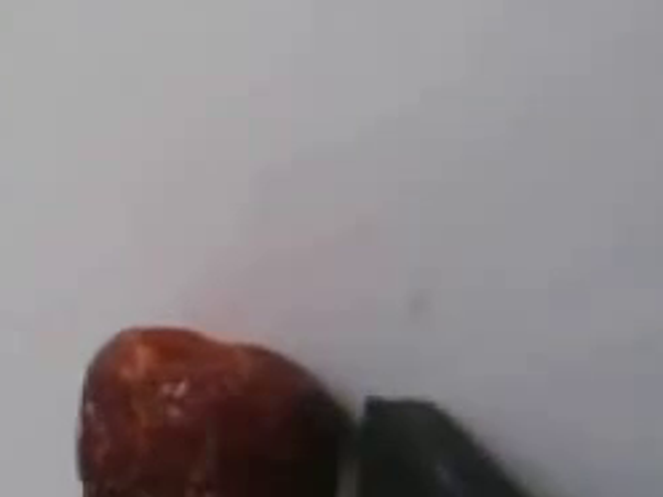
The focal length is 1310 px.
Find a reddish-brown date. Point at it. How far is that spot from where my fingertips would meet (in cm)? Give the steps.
Where the fingertips would meet: at (175, 492), depth ≈ 12.0 cm
Reddish-brown date: at (212, 442), depth ≈ 11.6 cm
Ahead = object depth − fingertip depth = 11.6 − 12.0 = -0.4 cm
Right of the fingertips ≈ 0.3 cm
Down from the fingertips ≈ -0.5 cm
Distance = √(ahead² + right² + down²) = √((-0.4)² + 0.3² + (-0.5)²) = 0.7 cm
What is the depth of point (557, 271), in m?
0.11
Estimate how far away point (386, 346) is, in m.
0.12
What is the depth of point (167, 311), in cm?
13.9
